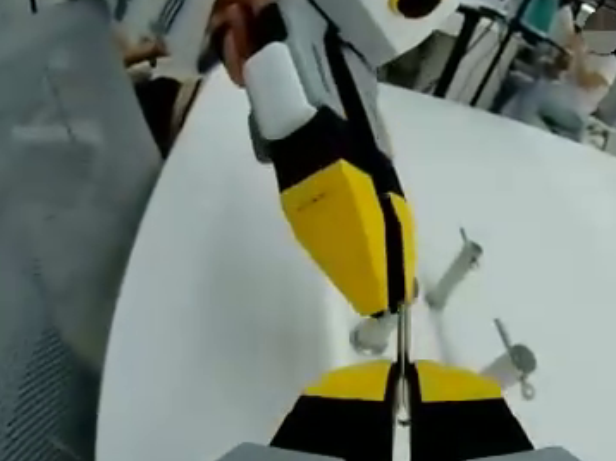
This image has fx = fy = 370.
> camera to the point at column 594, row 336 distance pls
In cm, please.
~25.0 centimetres.
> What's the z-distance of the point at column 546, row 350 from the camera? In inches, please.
~9.3 inches.
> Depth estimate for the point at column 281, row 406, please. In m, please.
~0.187 metres.
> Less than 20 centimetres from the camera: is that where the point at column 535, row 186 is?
No.
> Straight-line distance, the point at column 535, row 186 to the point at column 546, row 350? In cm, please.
~27.3 centimetres.
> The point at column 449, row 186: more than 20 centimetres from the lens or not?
Yes.
